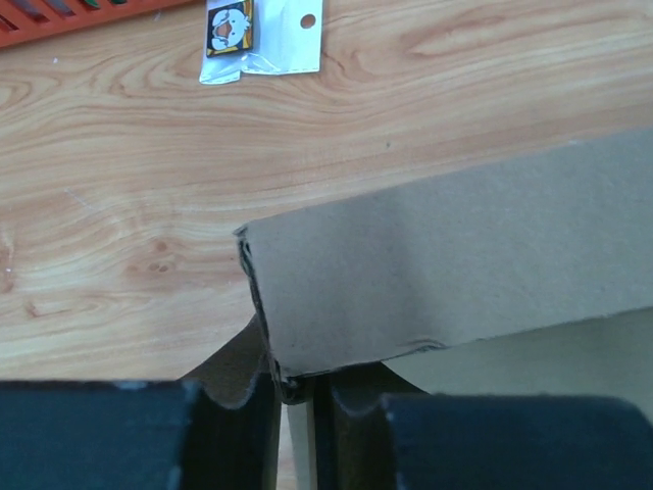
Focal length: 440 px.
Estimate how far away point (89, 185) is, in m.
0.234
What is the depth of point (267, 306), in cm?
8.2
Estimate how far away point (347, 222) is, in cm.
8.1
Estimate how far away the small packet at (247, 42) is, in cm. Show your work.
Real size ~ 6.0 cm
Opposite edges: (205, 42), (320, 42)
Apparent size = 320 - 205 = 115 px
Distance = focal length * real size / apparent size = 440 * 6.0 / 115 = 23.0 cm
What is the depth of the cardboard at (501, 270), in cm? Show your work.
Real size ~ 3.0 cm
Opposite edges: (478, 168), (516, 333)
Apparent size = sqrt((516 - 478)**2 + (333 - 168)**2) = 169 px
Distance = focal length * real size / apparent size = 440 * 3.0 / 169 = 7.8 cm
